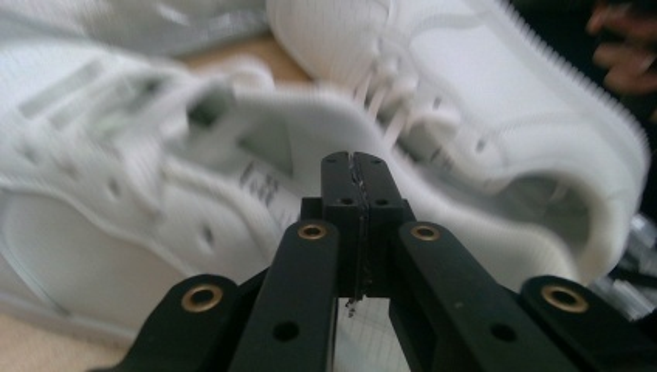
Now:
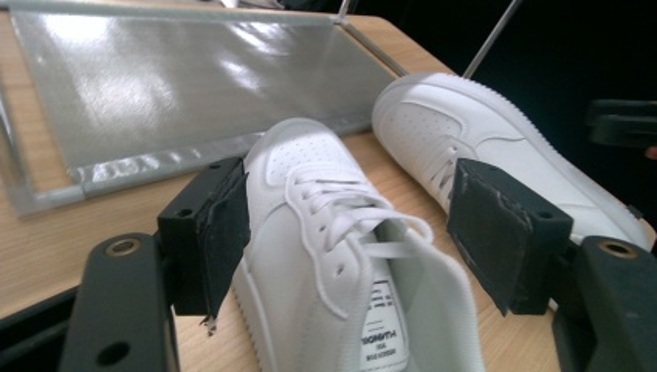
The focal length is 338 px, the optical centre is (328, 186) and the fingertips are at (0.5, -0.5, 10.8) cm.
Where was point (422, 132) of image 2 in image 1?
[333, 26]
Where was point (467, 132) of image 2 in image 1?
[395, 19]
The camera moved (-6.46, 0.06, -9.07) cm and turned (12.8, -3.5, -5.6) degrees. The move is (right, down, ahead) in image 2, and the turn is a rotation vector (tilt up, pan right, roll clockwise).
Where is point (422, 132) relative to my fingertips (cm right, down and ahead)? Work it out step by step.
Same point in image 1: (333, 26)
Lens distortion: small
Without the rotation = (333, 26) rotated by (-12.8, 3.5, 5.6) degrees = (364, 112)
Disparity in x = 364 - 422 = -58 px
Pixels from centre = 364 - 328 = 36 px
Depth = (focal length * move right - pixels from centre * move ahead) / disparity = (338 * (-6.46) - 36 * (-9.07)) / (-58) = (-2183.48 - (-326.52)) / (-58) = -1856.96 / (-58) = 32.0 cm
Right of the camera = (x - centre x) * depth / focal length = (422 - 328) * 32.0 / 338 = 8.9 cm
Down from the camera = (y - centre y) * depth / focal length = (132 - 186) * 32.0 / 338 = -5.1 cm
Offset = (right, down, depth) - fingertips = (8.9, -5.1, 32.0) - (0.5, -0.5, 10.8) = (8.4, -4.6, 21.2) cm
Between the fingers? no
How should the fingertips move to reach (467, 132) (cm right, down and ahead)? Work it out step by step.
Same point in image 1: (395, 19)
Lens distortion: small
Without the rotation = (395, 19) rotated by (-12.8, 3.5, 5.6) degrees = (422, 111)
Disparity in x = 422 - 467 = -45 px
Pixels from centre = 422 - 328 = 94 px
Depth = (focal length * move right - pixels from centre * move ahead) / disparity = (338 * (-6.46) - 94 * (-9.07)) / (-45) = (-2183.48 - (-852.58)) / (-45) = -1330.9 / (-45) = 29.6 cm
Right of the camera = (x - centre x) * depth / focal length = (467 - 328) * 29.6 / 338 = 12.2 cm
Down from the camera = (y - centre y) * depth / focal length = (132 - 186) * 29.6 / 338 = -4.7 cm
Offset = (right, down, depth) - fingertips = (12.2, -4.7, 29.6) - (0.5, -0.5, 10.8) = (11.7, -4.2, 18.8) cm
Between the fingers? no
